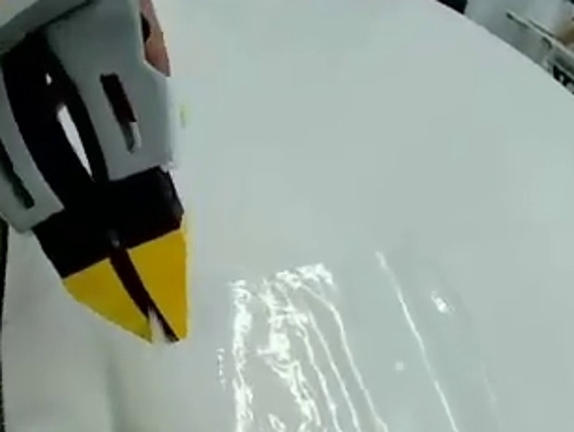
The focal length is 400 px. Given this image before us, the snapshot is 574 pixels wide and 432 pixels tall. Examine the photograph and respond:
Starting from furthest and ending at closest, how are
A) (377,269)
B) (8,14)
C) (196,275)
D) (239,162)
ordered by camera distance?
(239,162) > (377,269) > (196,275) > (8,14)

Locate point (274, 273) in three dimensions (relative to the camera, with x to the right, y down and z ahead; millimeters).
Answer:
(-7, 36, 245)

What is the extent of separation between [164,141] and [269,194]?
17.5cm

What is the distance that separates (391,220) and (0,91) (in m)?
0.269

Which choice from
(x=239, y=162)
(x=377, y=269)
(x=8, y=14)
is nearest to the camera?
(x=8, y=14)

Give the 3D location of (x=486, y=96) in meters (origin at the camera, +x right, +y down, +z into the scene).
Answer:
(0.335, -0.201, 0.573)

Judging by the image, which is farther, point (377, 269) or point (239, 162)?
point (239, 162)

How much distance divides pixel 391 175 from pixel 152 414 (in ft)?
0.887

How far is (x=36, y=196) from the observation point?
4.57 inches

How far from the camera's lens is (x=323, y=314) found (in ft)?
0.755

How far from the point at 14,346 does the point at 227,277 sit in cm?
13.4

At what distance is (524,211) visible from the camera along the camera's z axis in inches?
14.29

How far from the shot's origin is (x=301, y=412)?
0.608ft

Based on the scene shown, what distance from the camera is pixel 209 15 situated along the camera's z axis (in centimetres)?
58.4

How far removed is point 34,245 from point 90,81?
167mm

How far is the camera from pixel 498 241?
0.318 metres

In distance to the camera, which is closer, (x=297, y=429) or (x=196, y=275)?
(x=297, y=429)

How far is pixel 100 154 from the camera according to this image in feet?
0.387

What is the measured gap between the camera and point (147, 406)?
170mm

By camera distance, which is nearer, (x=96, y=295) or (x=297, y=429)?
(x=96, y=295)

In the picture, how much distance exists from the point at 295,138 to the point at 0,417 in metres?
0.316

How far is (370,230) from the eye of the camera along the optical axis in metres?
0.289

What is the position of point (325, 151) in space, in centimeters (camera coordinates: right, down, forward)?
(3.5, -5.7, 34.8)
